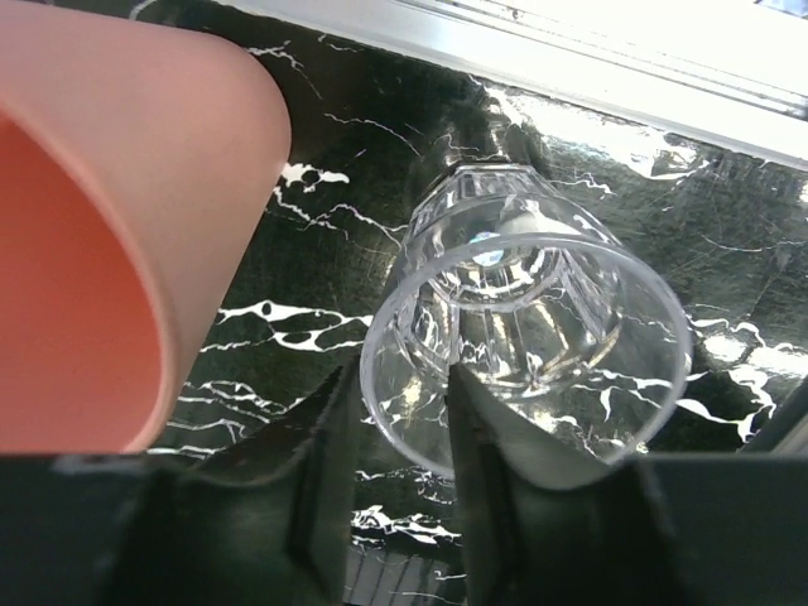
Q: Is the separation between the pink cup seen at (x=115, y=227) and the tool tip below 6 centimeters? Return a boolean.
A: false
